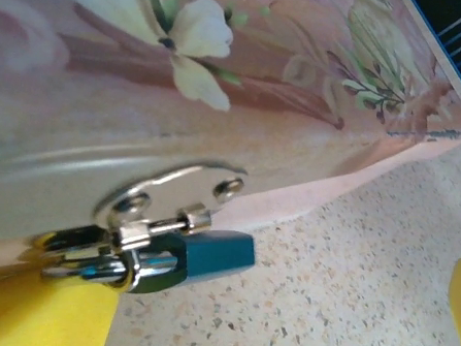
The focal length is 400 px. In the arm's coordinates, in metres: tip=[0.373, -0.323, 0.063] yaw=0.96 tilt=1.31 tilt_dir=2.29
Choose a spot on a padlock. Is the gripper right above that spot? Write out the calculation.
Padlock: pixel (168, 258)
Where the gripper would land: (169, 326)
Gap right in the image: about -0.029 m
Gap up in the image: about -0.004 m
Image right, in the arm's axes = (cos(yaw), sin(yaw)) = (cos(0.96), sin(0.96)) = (0.574, 0.819)
Image up, in the arm's axes = (-sin(yaw), cos(yaw)) = (-0.819, 0.574)
Move = gap right * image right + gap up * image up = -0.029 * (0.574, 0.819) + (-0.004) * (-0.819, 0.574) = (-0.013, -0.026) m
New position = tip + move = (0.373, -0.323) + (-0.013, -0.026) = (0.360, -0.349) m
Length of the move = sqrt((-0.013)^2 + (-0.026)^2) = 0.029 m
Lined up (within 0.02 m)? 0.029 >= 0.02, so no
